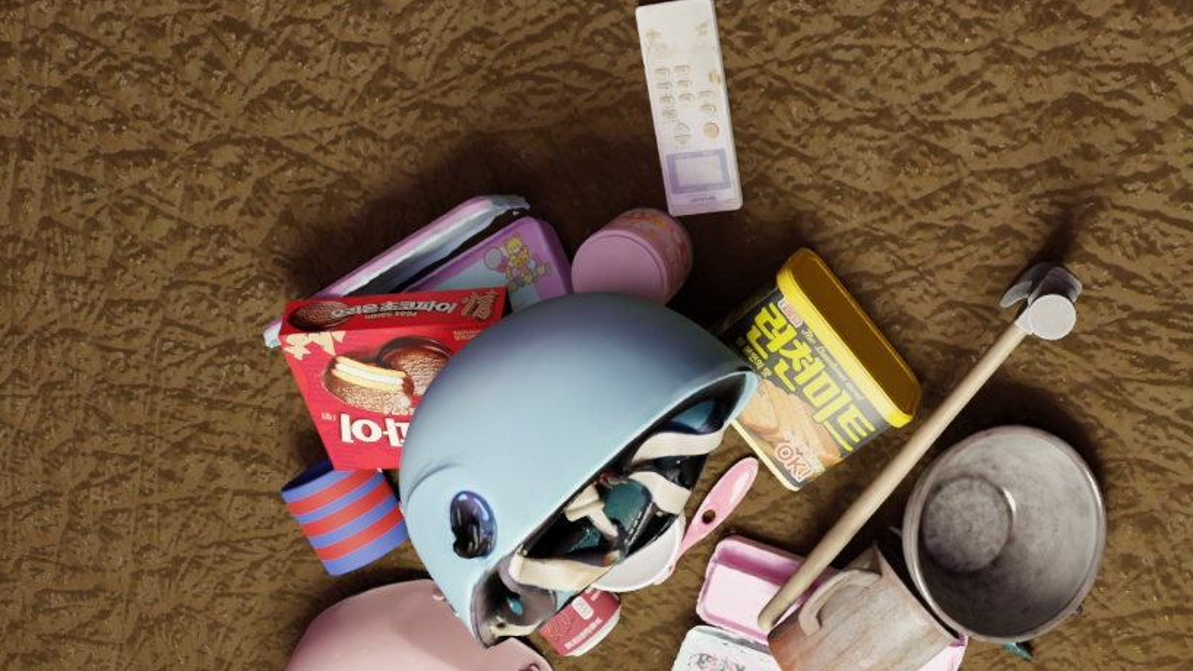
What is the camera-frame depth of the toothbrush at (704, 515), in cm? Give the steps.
Opposite edges: (755, 458), (656, 583)
Actual size across the view: about 12.1 cm
Apparent size = sqrt((755 - 656)^2 + (583 - 458)^2) = 159 px
Focal length: about 1340 px
Depth = focal length * actual size / apparent size = 1340 * 12.1 / 159 = 102.0 cm
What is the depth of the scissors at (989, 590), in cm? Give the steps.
Opposite edges: (898, 544), (1104, 544)
Actual size across the view: about 15.0 cm
Apparent size = 1104 - 898 = 206 px
Depth = focal length * actual size / apparent size = 1340 * 15.0 / 206 = 97.6 cm
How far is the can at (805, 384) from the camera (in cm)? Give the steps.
Opposite edges: (782, 266), (908, 424)
Actual size across the view: about 13.8 cm
Apparent size = sqrt((908 - 782)^2 + (424 - 266)^2) = 202 px
Depth = focal length * actual size / apparent size = 1340 * 13.8 / 202 = 91.5 cm
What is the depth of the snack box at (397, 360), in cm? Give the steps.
Opposite edges: (280, 319), (502, 319)
Actual size across the view: about 15.8 cm
Apparent size = 502 - 280 = 222 px
Depth = focal length * actual size / apparent size = 1340 * 15.8 / 222 = 95.4 cm
